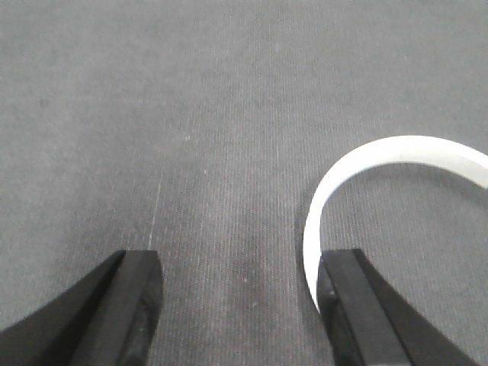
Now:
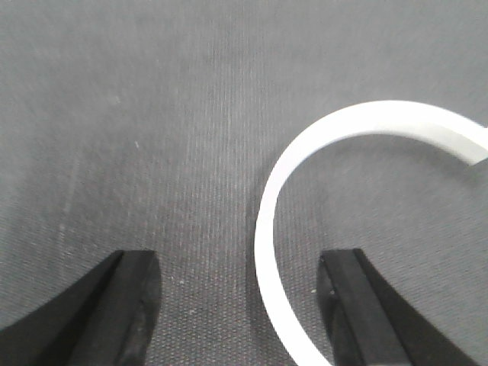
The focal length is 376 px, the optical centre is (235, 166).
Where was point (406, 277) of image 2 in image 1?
[430, 281]
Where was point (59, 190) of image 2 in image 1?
[146, 207]
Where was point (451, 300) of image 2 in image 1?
[469, 299]
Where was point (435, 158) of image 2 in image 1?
[452, 183]
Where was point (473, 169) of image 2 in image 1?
[485, 192]
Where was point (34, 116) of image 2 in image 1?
[125, 150]
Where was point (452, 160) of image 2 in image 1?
[467, 185]
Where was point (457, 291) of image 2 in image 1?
[474, 293]
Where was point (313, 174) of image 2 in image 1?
[349, 195]
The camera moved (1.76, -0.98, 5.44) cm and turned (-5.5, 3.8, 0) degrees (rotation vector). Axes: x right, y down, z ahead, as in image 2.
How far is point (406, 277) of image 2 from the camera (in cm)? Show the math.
In image 1: (430, 281)
Lens distortion: small
Corrected for the turn = (430, 281) rotated by (5.5, -3.8, 0) degrees = (395, 240)
Shift in y = 240 - 277 = -37 px
Pixels from centre = 240 - 166 = 74 px
Depth = (focal length · move down - pixels from centre · move ahead) / shift = (376 · (-0.98) - 74 · 5.44) / (-37) = (-368.48 - 402.56) / (-37) = -771.04 / (-37) = 20.8 cm
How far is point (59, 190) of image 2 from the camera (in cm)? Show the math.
In image 1: (146, 207)
Lens distortion: small
Corrected for the turn = (146, 207) rotated by (5.5, -3.8, 0) degrees = (120, 171)
Shift in x = 120 - 59 = 61 px
Pixels from centre = 120 - 235 = -115 px
Depth = (focal length · move right - pixels from centre · move ahead) / shift = (376 · 1.76 - (-115) · 5.44) / 61 = (661.76 - (-625.6)) / 61 = 1287.36 / 61 = 21.1 cm
